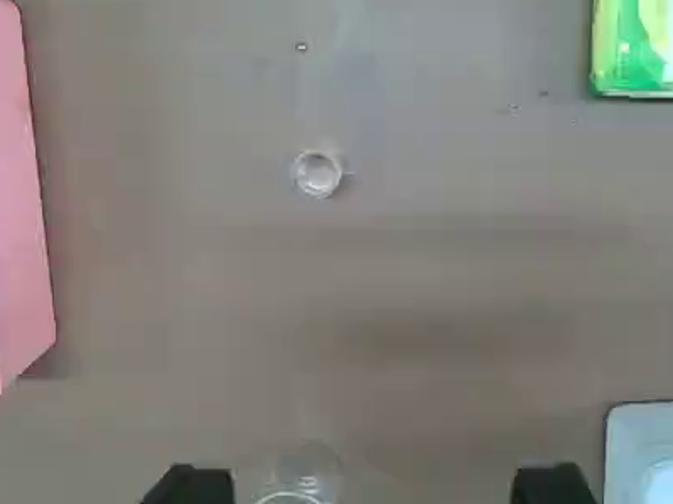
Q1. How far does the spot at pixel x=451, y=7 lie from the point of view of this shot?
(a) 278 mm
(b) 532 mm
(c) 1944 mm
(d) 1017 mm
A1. b

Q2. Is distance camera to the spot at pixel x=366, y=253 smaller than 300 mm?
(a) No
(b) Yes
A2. a

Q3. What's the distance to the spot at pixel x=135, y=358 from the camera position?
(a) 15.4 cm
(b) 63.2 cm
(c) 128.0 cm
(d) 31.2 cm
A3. b

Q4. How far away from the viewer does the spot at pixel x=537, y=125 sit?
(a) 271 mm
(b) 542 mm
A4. b

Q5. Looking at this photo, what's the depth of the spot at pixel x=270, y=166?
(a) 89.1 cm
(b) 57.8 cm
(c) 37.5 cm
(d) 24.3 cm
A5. b

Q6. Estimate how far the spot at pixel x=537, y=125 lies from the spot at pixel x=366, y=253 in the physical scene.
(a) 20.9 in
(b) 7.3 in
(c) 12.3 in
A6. b

